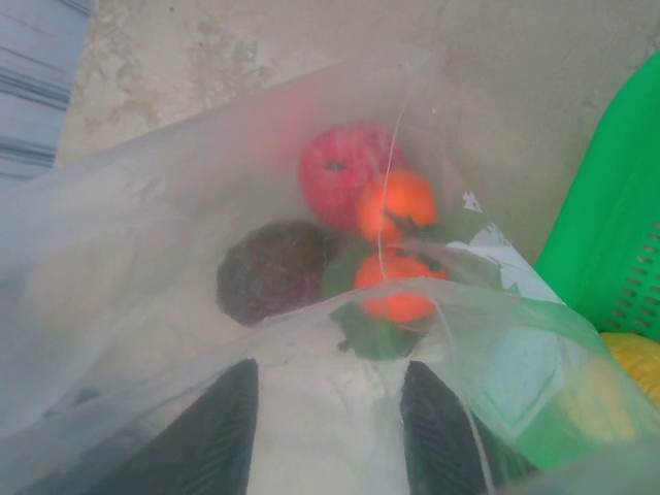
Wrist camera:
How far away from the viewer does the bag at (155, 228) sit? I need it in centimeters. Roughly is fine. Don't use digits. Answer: thirty-seven centimetres
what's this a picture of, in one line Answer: A wrist-camera view of a gripper at a clear plastic bag with colorful fruit-like items in it, next to a green plastic container.
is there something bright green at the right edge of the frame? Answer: Yes, a green plastic item with holes.
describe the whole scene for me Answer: A translucent plastic bag lies open across most of the view, with a red round item, two orange fruits with green tops and a dark purplish-brown round item showing inside or through it. A green perforated plastic container with something yellow beside it is on the right, and the surface behind is a worn grey-beige. Two dark gripper fingers reach in from the bottom.
